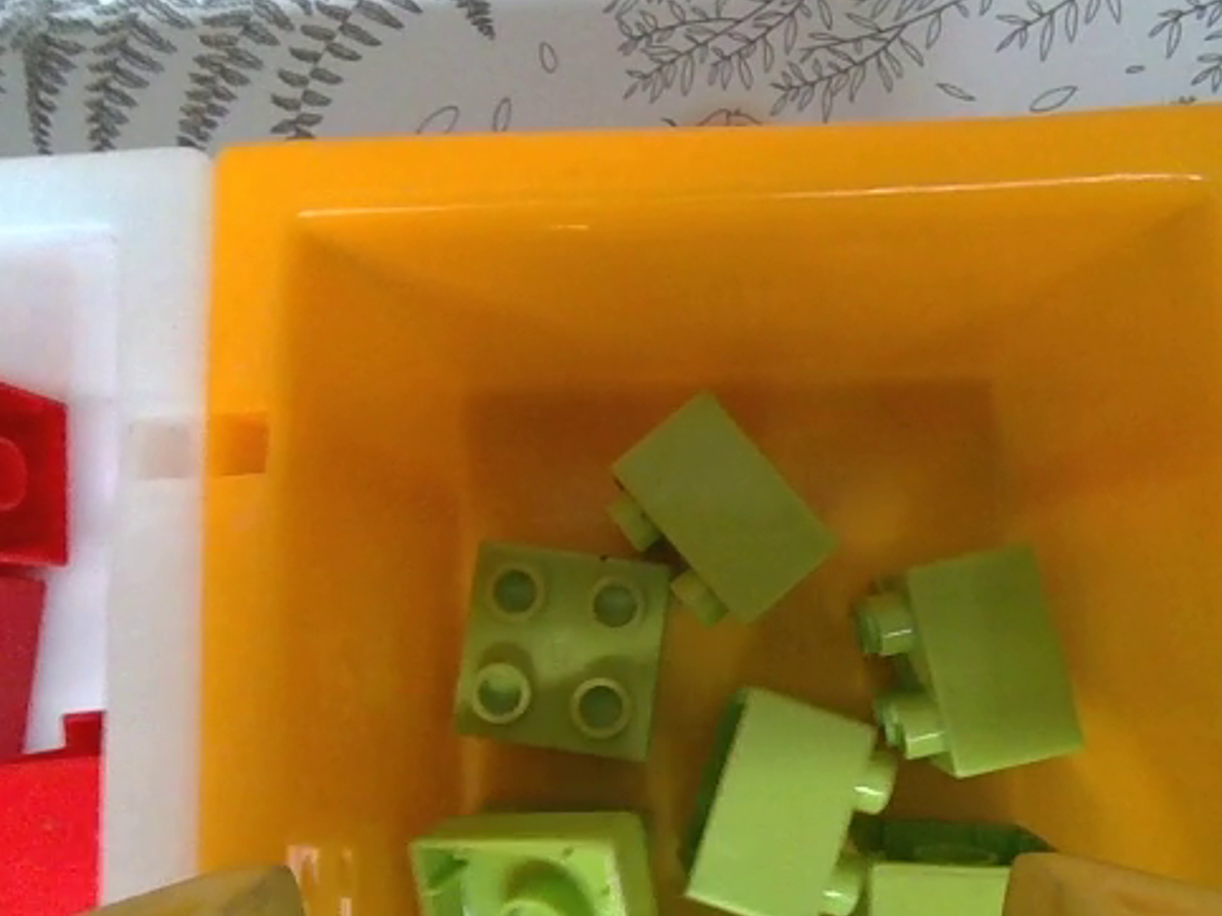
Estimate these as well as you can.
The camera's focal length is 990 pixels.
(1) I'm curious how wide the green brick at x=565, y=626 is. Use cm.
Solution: 3.0 centimeters
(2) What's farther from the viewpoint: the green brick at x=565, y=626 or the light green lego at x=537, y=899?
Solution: the green brick
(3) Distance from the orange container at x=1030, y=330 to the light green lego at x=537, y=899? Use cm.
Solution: 10.4 centimeters
